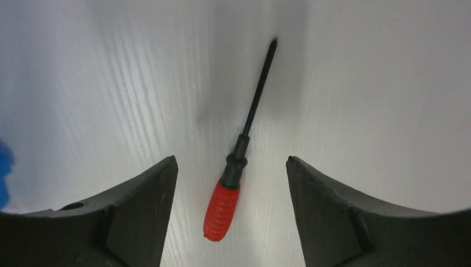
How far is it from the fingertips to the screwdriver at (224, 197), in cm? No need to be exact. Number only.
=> 6
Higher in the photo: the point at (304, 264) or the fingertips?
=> the fingertips
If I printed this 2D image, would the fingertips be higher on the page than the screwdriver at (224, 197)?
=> yes
